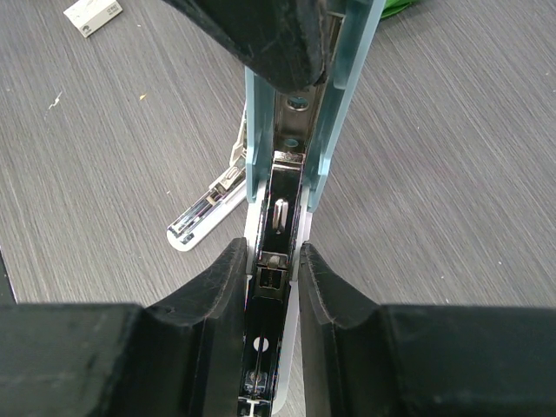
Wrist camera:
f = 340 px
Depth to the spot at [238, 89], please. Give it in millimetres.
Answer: 366 mm.
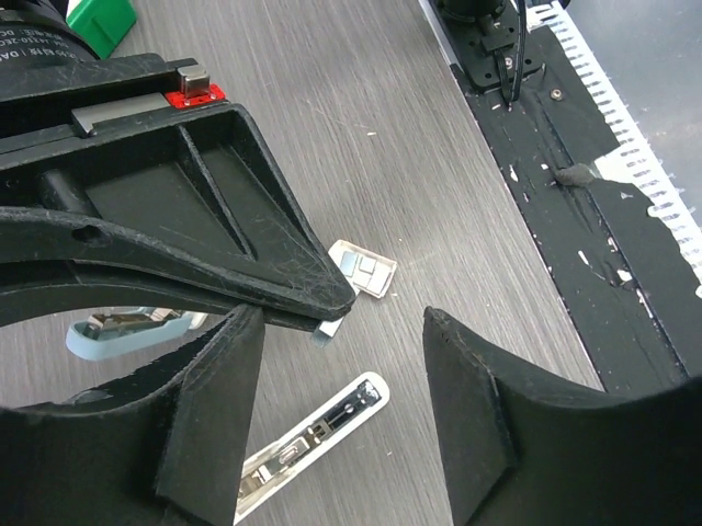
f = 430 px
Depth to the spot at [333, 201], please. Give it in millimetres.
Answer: 400 mm.
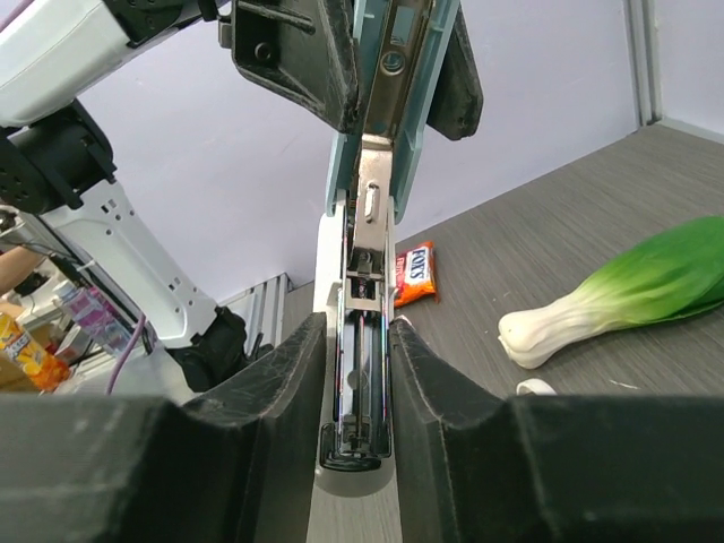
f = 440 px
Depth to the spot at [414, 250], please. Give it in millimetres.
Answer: 687 mm.
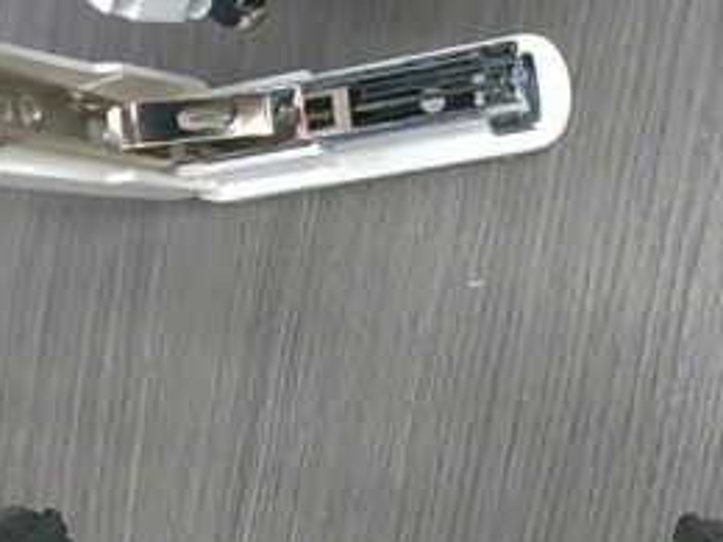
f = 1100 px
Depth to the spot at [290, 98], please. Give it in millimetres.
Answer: 280 mm.
